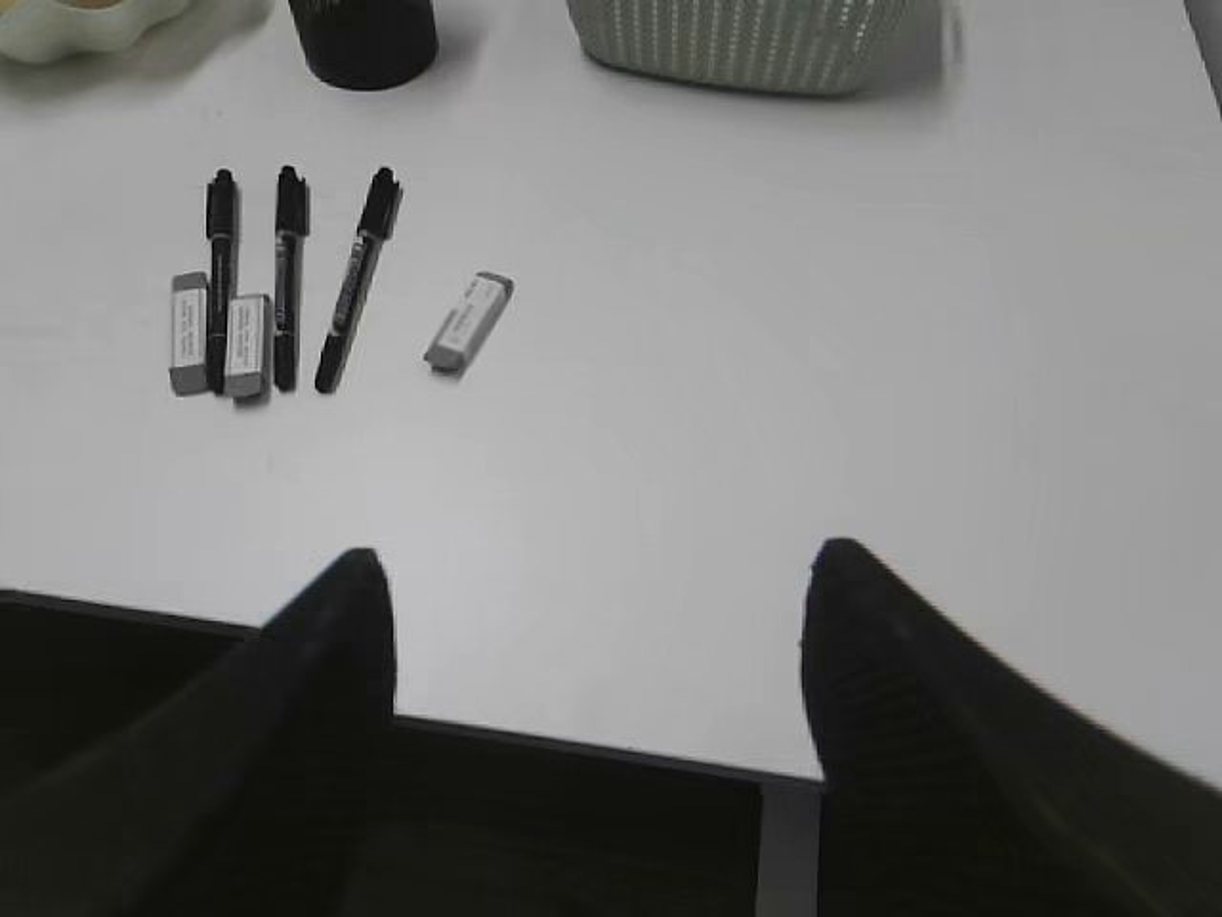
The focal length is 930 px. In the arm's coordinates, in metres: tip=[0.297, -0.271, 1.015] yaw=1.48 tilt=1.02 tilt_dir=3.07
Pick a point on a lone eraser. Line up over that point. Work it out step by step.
Lone eraser: pixel (468, 321)
Where the gripper would land: (623, 883)
Error right in the image ≈ -0.063 m
Error up in the image ≈ 0.226 m
Image right, in the arm's axes = (cos(yaw), sin(yaw)) = (cos(1.48), sin(1.48)) = (0.091, 0.996)
Image up, in the arm's axes = (-sin(yaw), cos(yaw)) = (-0.996, 0.091)
Move = error right × image right + error up × image up = -0.063 × (0.091, 0.996) + 0.226 × (-0.996, 0.091) = (-0.231, -0.042) m
New position = tip + move = (0.297, -0.271) + (-0.231, -0.042) = (0.066, -0.313) m
Distance to move = √((-0.231)² + (-0.042)²) = 0.235 m
Lined up to begin with (within 0.02 m)? 0.235 ≥ 0.02, so no
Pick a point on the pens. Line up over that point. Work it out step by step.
Pens: pixel (287, 268)
Where the gripper would land: (623, 883)
Error right in the image ≈ -0.150 m
Error up in the image ≈ 0.262 m
Image right, in the arm's axes = (cos(yaw), sin(yaw)) = (cos(1.48), sin(1.48)) = (0.091, 0.996)
Image up, in the arm's axes = (-sin(yaw), cos(yaw)) = (-0.996, 0.091)
Move = error right × image right + error up × image up = -0.150 × (0.091, 0.996) + 0.262 × (-0.996, 0.091) = (-0.275, -0.126) m
New position = tip + move = (0.297, -0.271) + (-0.275, -0.126) = (0.022, -0.397) m
Distance to move = √((-0.275)² + (-0.126)²) = 0.302 m
Lined up to begin with (within 0.02 m)? 0.302 ≥ 0.02, so no
